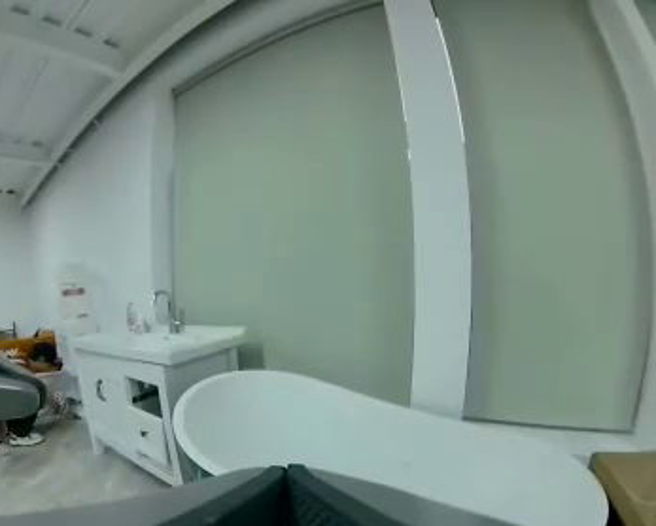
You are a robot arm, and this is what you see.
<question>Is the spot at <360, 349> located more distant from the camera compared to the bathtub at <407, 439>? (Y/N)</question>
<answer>Y</answer>
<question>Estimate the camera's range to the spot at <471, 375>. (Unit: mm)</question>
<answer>1078mm</answer>
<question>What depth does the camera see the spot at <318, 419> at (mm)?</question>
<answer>1014mm</answer>
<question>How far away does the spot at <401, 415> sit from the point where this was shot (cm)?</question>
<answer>95.7cm</answer>
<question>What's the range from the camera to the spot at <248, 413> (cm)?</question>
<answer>97.0cm</answer>
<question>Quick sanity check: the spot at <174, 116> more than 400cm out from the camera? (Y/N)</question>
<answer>N</answer>
